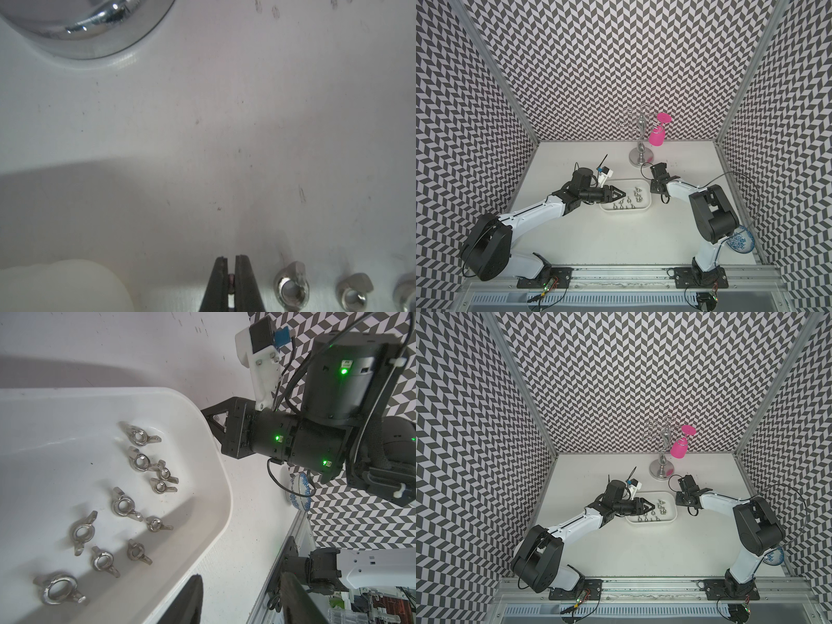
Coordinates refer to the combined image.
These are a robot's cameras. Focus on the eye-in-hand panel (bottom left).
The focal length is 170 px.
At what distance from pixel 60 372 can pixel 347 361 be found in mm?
250

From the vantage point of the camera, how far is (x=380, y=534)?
0.491 metres

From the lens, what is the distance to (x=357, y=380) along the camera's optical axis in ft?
0.437

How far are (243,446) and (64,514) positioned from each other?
0.613 ft

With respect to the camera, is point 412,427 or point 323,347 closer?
point 323,347

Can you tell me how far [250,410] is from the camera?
213 millimetres

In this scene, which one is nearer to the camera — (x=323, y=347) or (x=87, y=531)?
(x=323, y=347)

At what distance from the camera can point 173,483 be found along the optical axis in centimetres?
24.0

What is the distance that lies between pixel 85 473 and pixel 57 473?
0.060ft

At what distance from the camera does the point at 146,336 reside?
25.8 cm

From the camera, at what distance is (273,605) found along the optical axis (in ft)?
1.156

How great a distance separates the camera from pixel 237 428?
20.8 centimetres

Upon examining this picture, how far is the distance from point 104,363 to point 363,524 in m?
0.758

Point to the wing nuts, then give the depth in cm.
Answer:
(123,505), 19.3 cm

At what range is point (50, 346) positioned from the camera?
184 millimetres

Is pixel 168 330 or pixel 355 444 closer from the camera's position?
pixel 355 444

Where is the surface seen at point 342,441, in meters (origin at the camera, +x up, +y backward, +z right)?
(0.026, -0.163, 0.138)

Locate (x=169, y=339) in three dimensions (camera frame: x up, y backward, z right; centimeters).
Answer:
(18.2, -28.6, -5.5)
